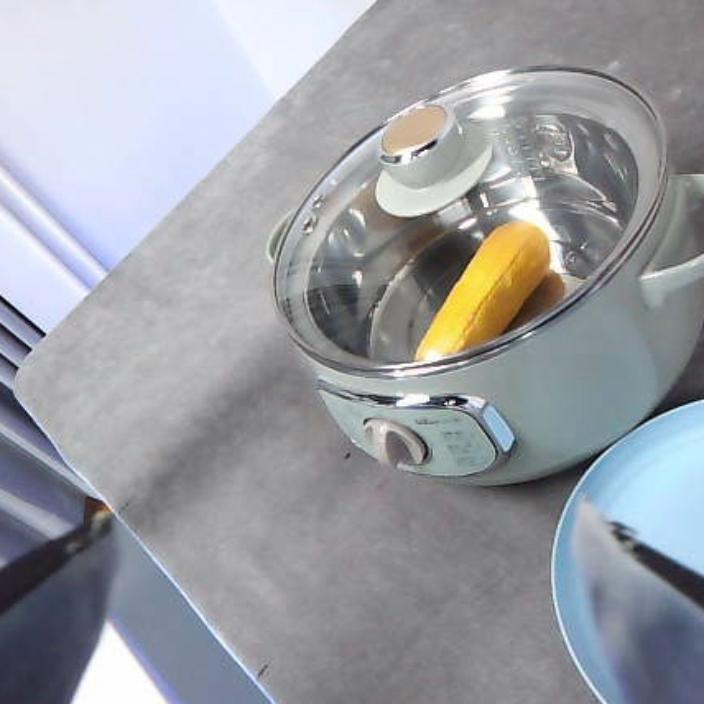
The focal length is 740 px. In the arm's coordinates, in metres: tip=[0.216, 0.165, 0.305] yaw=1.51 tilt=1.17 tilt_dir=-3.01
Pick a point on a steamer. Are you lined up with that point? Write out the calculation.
Steamer: pixel (504, 395)
Where the gripper would land if it went straight down: below the picture
Offset right in the picture ~ 0.007 m
Offset up in the picture ~ 0.188 m
Picture right, in the arm's axes = (cos(yaw), sin(yaw)) = (cos(1.51), sin(1.51)) = (0.061, 0.998)
Picture up, in the arm's axes = (-sin(yaw), cos(yaw)) = (-0.998, 0.061)
Move = offset right * picture right + offset up * picture up = 0.007 * (0.061, 0.998) + 0.188 * (-0.998, 0.061) = (-0.187, 0.018) m
Goal = tip + move = (0.216, 0.165) + (-0.187, 0.018) = (0.029, 0.183) m
Distance to move = sqrt((-0.187)**2 + 0.018**2) = 0.188 m
Lined up (within 0.02 m)? 0.188 >= 0.02, so no
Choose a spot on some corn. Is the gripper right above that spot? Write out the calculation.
Corn: pixel (482, 290)
Where the gripper would land if it went straight down: below the picture
Offset right in the picture ~ 0.004 m
Offset up in the picture ~ 0.285 m
Picture right, in the arm's axes = (cos(yaw), sin(yaw)) = (cos(1.51), sin(1.51)) = (0.061, 0.998)
Picture up, in the arm's axes = (-sin(yaw), cos(yaw)) = (-0.998, 0.061)
Move = offset right * picture right + offset up * picture up = 0.004 * (0.061, 0.998) + 0.285 * (-0.998, 0.061) = (-0.284, 0.021) m
Goal = tip + move = (0.216, 0.165) + (-0.284, 0.021) = (-0.068, 0.186) m
Distance to move = sqrt((-0.284)**2 + 0.021**2) = 0.285 m
Lined up (within 0.02 m)? 0.285 >= 0.02, so no
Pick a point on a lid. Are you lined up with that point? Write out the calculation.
Lid: pixel (471, 214)
Where the gripper would land if it went straight down: below the picture
Offset right in the picture ~ 0.004 m
Offset up in the picture ~ 0.377 m
Picture right, in the arm's axes = (cos(yaw), sin(yaw)) = (cos(1.51), sin(1.51)) = (0.061, 0.998)
Picture up, in the arm's axes = (-sin(yaw), cos(yaw)) = (-0.998, 0.061)
Move = offset right * picture right + offset up * picture up = 0.004 * (0.061, 0.998) + 0.377 * (-0.998, 0.061) = (-0.376, 0.027) m
Goal = tip + move = (0.216, 0.165) + (-0.376, 0.027) = (-0.160, 0.192) m
Distance to move = sqrt((-0.376)**2 + 0.027**2) = 0.377 m
Lined up (within 0.02 m)? 0.377 >= 0.02, so no
